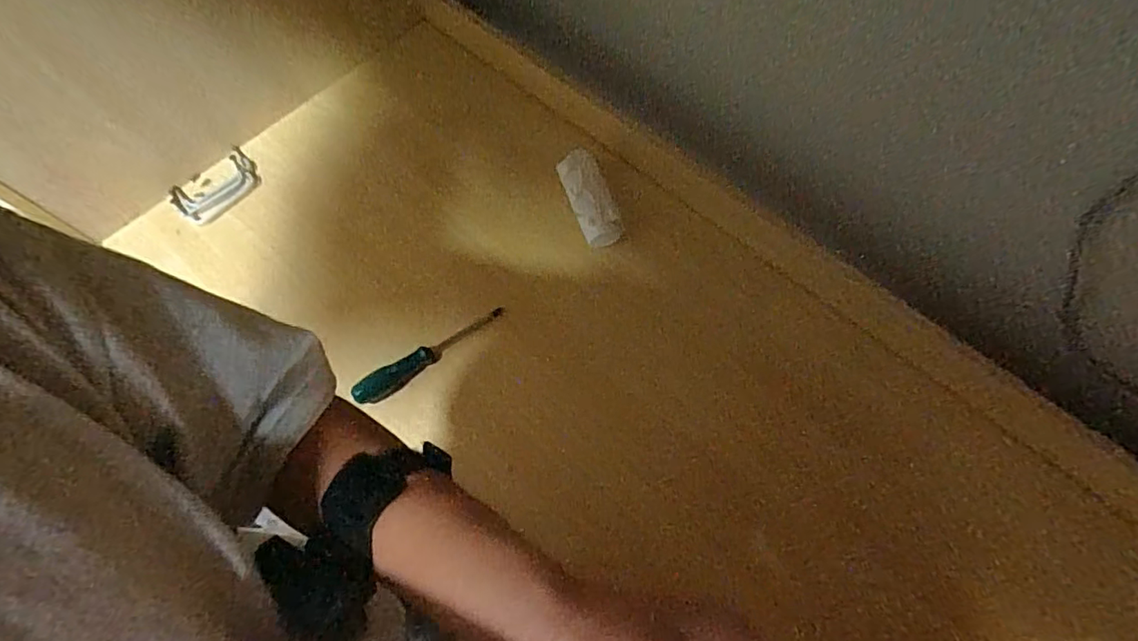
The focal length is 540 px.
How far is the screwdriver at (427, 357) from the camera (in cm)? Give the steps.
Opposite edges: (350, 392), (504, 313)
True size across the line of sight ≈ 21.0 cm
Apparent size = sqrt((504 - 350)^2 + (392 - 313)^2) = 173 px
Depth = focal length * true size / apparent size = 540 * 21.0 / 173 = 65.5 cm
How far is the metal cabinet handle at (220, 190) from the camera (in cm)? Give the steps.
Opposite edges: (178, 211), (255, 161)
True size across the line of sight ≈ 13.3 cm
Apparent size = sqrt((255 - 178)^2 + (211 - 161)^2) = 92 px
Depth = focal length * true size / apparent size = 540 * 13.3 / 92 = 78.1 cm
